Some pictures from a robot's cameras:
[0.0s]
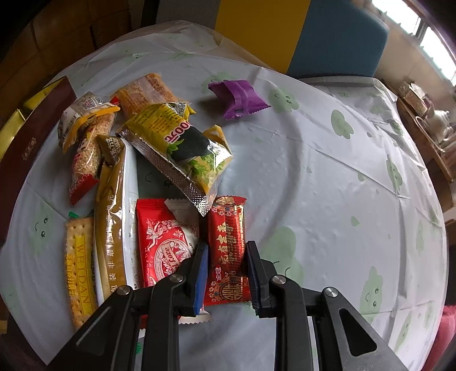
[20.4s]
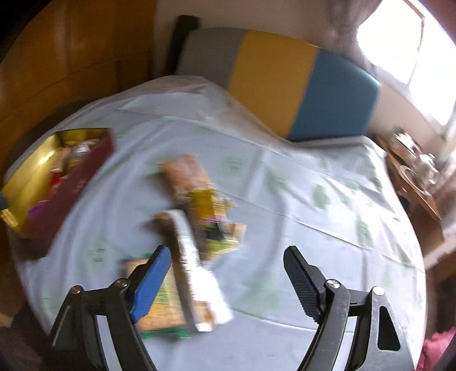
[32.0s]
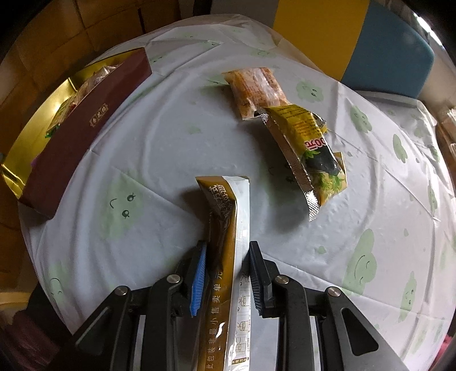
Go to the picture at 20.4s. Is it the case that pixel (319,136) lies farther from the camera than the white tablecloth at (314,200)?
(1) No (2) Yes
2
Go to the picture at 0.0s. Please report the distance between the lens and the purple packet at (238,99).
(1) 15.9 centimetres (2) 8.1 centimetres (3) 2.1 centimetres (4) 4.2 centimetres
1
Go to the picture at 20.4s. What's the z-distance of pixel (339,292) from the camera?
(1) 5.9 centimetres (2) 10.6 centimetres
1
